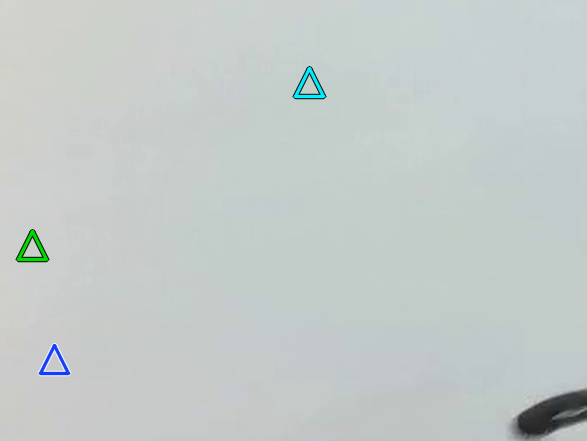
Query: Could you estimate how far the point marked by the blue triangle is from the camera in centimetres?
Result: 59.4 cm
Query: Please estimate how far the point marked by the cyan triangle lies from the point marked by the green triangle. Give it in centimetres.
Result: 17.7 cm
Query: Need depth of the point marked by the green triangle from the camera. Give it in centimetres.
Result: 56.8 cm
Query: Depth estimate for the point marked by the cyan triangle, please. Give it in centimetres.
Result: 59.8 cm
